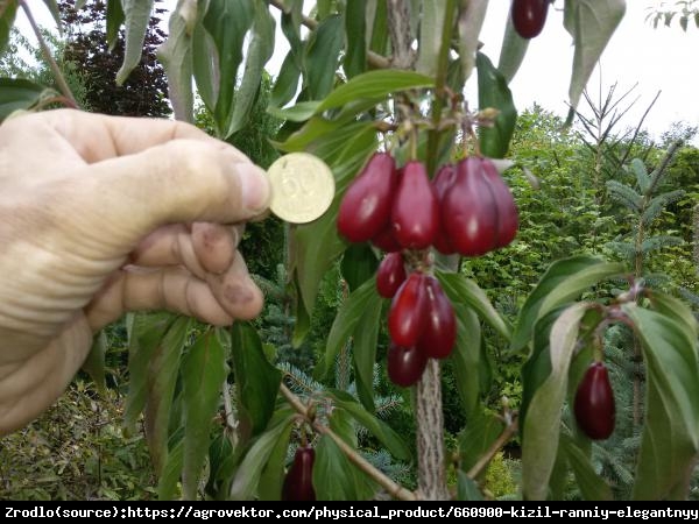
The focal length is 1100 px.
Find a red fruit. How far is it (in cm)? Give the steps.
Pixel: (478, 209)
Edge pixels: (475, 157), (480, 254)
Size in pixels = sqrt((480 - 475)^2 + (254 - 157)^2) = 97 px
Actual size: about 3.0 cm
Depth = focal length * actual size / size in pixels = 1100 * 3.0 / 97 = 34.0 cm
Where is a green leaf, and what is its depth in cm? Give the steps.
Pixel: (549, 405)
Edge pixels: (528, 498), (572, 305)
Size in pixels = sqrt((572 - 528)^2 + (498 - 305)^2) = 198 px
Actual size: about 6.3 cm
Depth = focal length * actual size / size in pixels = 1100 * 6.3 / 198 = 35.0 cm
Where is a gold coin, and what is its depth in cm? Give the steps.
Pixel: (301, 188)
Edge pixels: (297, 153), (303, 222)
Size in pixels = sqrt((303 - 297)^2 + (222 - 153)^2) = 69 px
Actual size: about 2.4 cm
Depth = focal length * actual size / size in pixels = 1100 * 2.4 / 69 = 38.3 cm
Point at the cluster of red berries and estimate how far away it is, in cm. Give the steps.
Pixel: (415, 229)
Edge pixels: (403, 386), (443, 167)
Size in pixels = sqrt((443 - 403)^2 + (386 - 167)^2) = 223 px
Actual size: about 7.0 cm
Depth = focal length * actual size / size in pixels = 1100 * 7.0 / 223 = 34.5 cm
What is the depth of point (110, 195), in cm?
36.4
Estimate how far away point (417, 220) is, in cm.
33.8
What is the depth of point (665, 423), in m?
0.364
